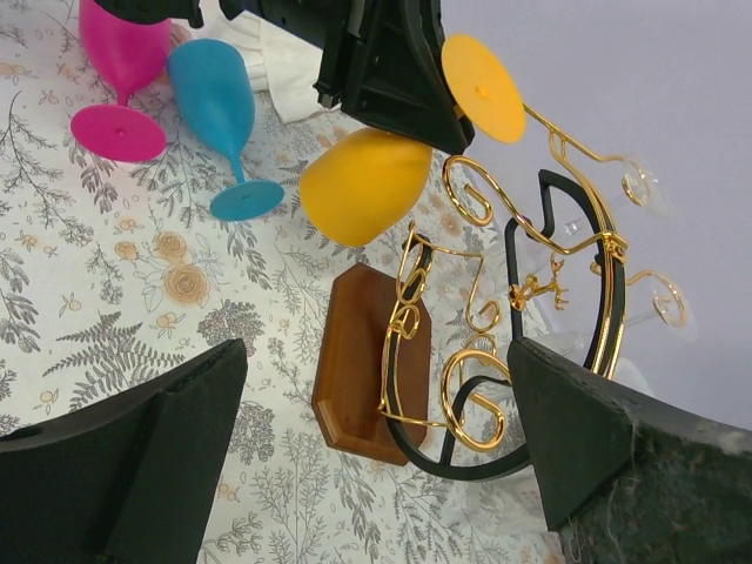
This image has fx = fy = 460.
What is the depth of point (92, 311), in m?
0.370
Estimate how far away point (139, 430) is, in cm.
8.4
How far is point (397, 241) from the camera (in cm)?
61.7
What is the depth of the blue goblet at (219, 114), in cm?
45.3
